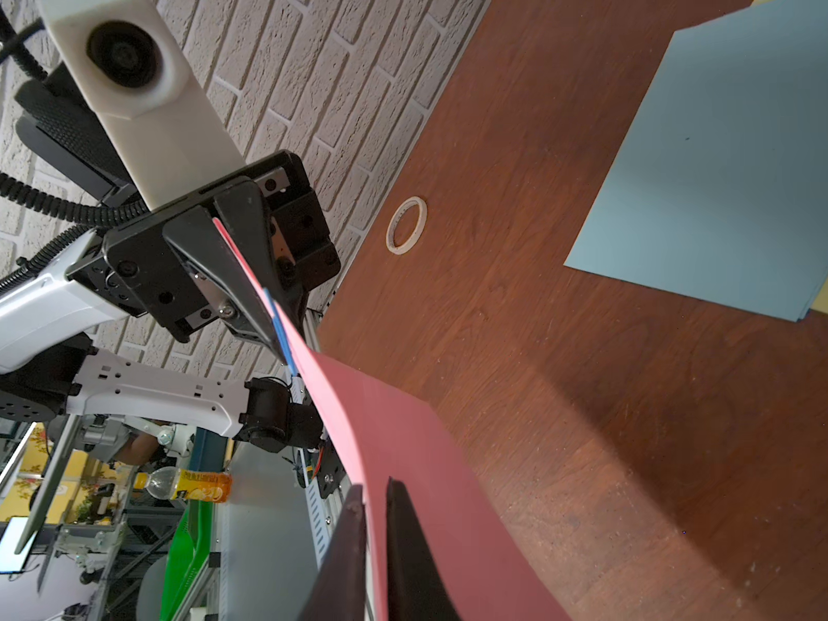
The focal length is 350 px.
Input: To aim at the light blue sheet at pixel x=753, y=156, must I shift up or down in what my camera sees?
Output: Up
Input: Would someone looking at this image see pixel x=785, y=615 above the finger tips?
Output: No
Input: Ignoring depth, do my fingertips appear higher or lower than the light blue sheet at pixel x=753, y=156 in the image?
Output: Lower
